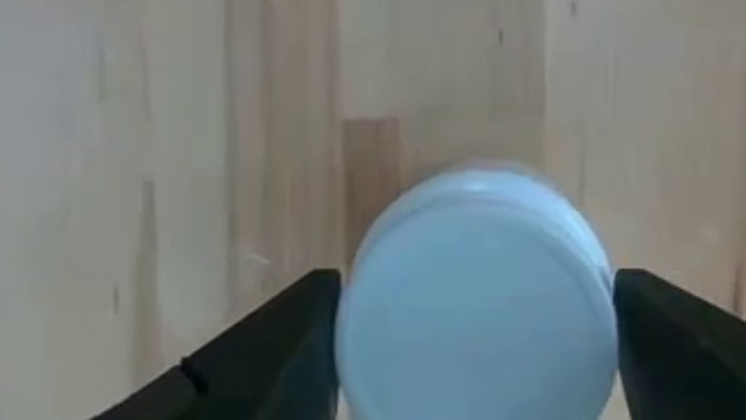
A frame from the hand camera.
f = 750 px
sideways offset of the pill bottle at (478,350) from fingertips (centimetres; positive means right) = -0.4
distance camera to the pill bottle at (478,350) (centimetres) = 9.0
